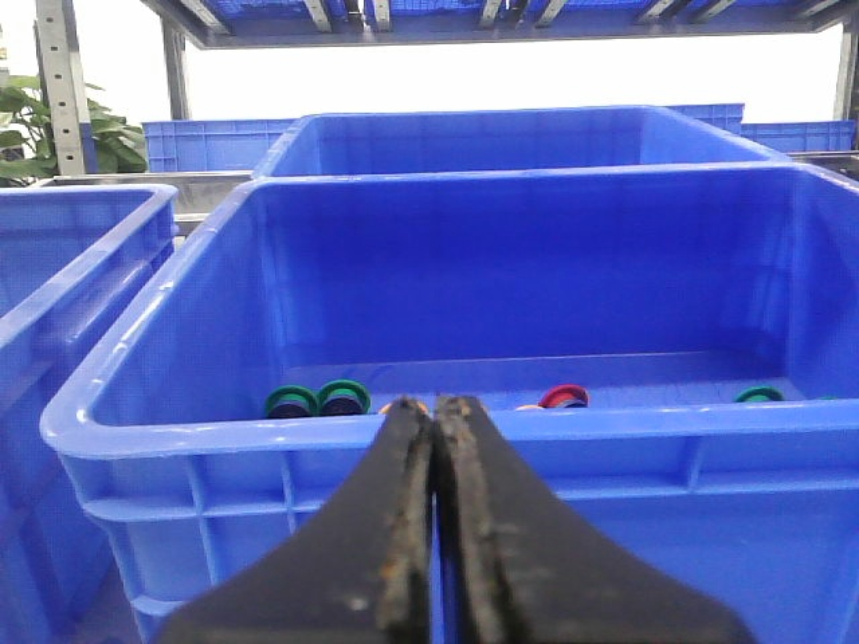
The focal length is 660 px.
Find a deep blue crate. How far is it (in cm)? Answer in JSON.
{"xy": [580, 137], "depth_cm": 80.9}
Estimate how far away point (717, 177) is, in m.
0.49
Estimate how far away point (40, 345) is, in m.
0.30
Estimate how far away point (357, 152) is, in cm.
81.1
